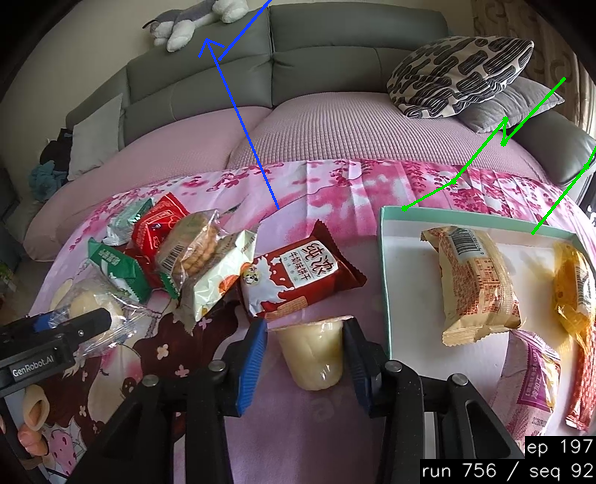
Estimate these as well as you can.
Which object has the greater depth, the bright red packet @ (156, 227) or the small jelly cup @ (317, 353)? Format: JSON {"result": "bright red packet"}
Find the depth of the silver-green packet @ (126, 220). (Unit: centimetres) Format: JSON {"result_cm": 20.1}
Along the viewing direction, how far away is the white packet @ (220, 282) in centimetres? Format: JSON {"result_cm": 13.8}
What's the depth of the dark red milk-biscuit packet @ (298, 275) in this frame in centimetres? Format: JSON {"result_cm": 14.5}
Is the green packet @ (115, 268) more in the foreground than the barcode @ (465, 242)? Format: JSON {"result": false}
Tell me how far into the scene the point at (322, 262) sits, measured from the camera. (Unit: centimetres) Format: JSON {"result_cm": 14.9}
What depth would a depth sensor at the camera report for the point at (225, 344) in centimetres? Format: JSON {"result_cm": 14.3}
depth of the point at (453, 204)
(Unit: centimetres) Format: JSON {"result_cm": 20.8}
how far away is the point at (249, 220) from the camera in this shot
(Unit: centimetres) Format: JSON {"result_cm": 21.9}
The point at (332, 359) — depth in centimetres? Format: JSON {"result_cm": 11.0}
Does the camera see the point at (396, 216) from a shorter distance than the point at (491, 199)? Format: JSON {"result": true}
